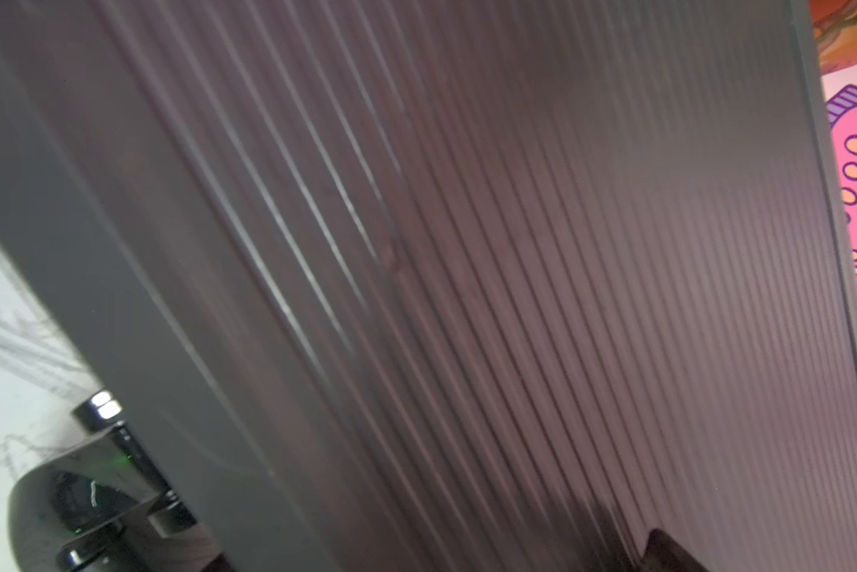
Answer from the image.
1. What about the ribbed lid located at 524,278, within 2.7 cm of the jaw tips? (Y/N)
N
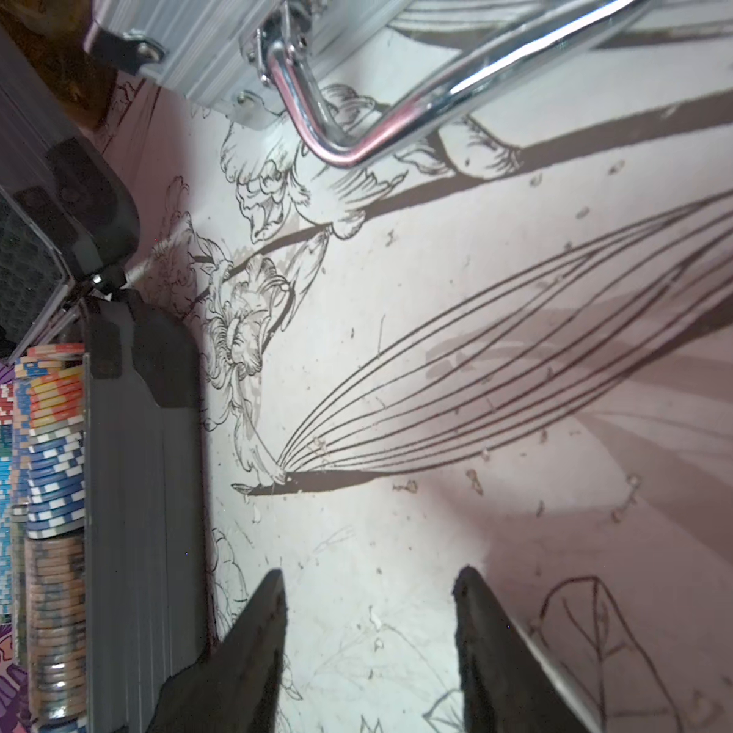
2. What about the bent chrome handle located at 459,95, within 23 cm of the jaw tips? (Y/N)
Y
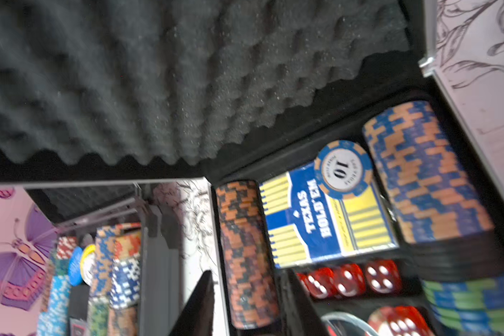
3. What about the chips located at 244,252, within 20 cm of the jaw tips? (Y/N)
Y
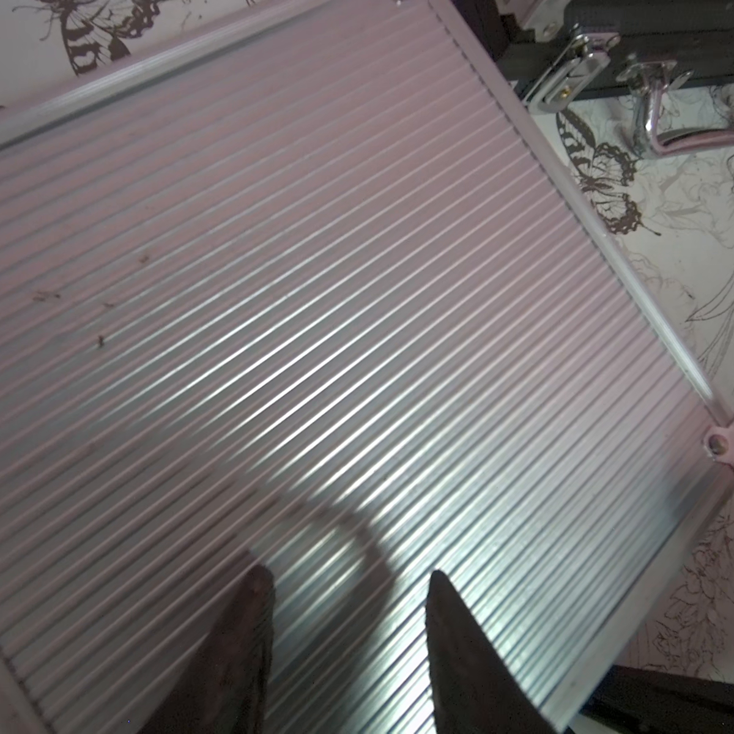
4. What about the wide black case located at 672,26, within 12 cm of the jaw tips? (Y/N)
N
